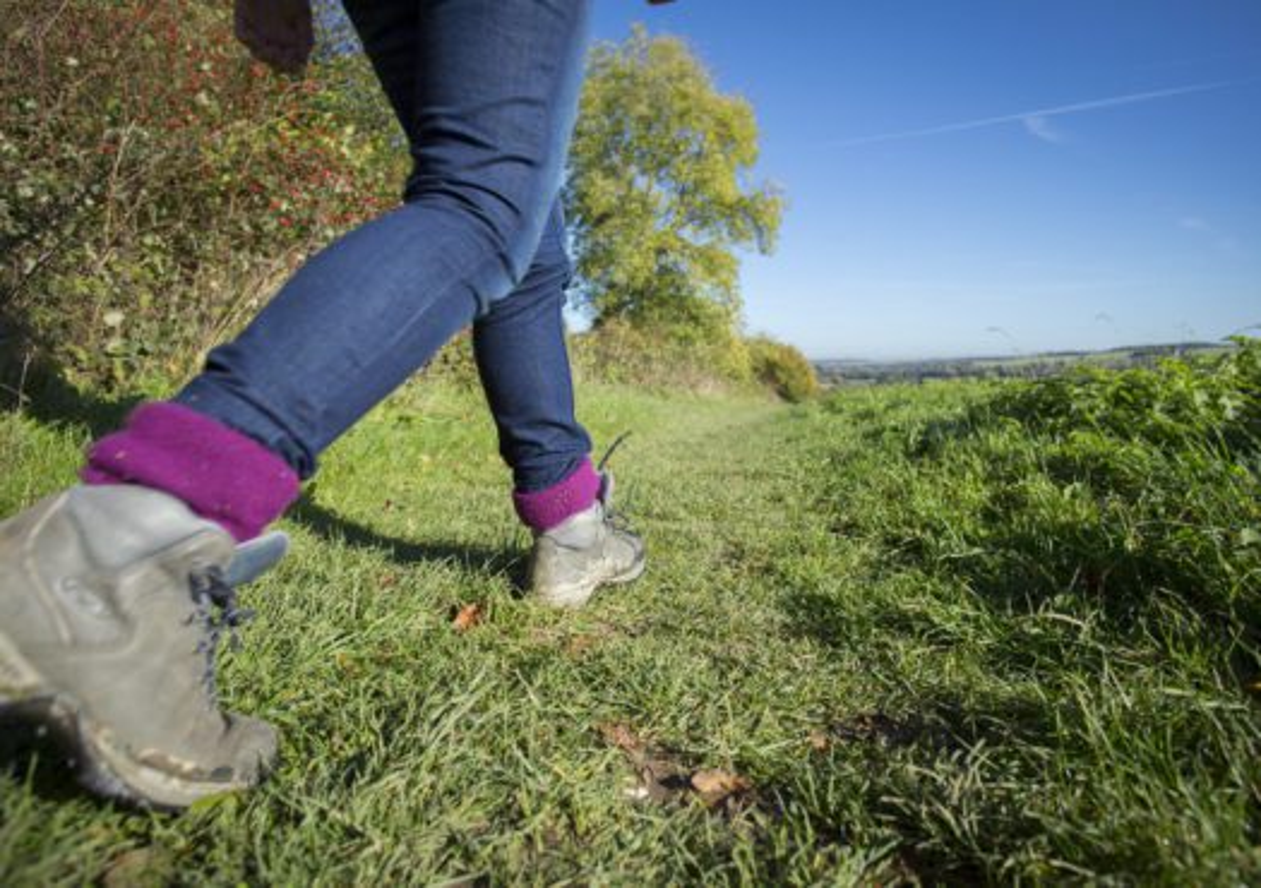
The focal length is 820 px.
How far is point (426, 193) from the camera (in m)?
0.665
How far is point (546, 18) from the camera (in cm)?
68.8
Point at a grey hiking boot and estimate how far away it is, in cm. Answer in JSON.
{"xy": [584, 555], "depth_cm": 100.1}
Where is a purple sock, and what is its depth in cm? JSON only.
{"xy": [195, 466], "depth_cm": 55.8}
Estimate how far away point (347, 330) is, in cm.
59.4
